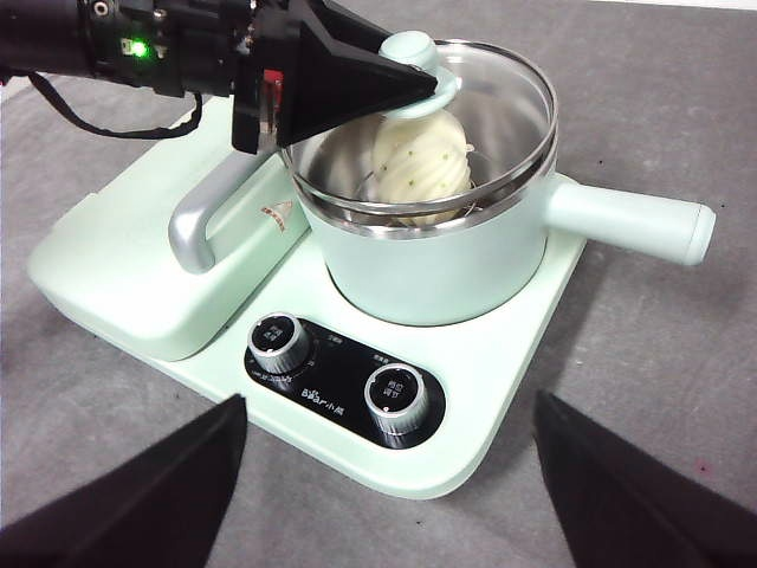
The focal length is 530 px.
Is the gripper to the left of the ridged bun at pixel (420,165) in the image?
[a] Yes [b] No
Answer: [a]
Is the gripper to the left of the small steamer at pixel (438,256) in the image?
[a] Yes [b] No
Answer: [a]
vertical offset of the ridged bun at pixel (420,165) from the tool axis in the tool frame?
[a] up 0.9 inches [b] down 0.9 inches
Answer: [a]
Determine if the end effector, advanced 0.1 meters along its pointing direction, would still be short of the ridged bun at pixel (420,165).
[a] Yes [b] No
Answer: [a]
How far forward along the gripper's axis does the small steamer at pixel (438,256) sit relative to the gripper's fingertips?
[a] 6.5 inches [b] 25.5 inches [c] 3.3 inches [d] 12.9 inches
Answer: [a]
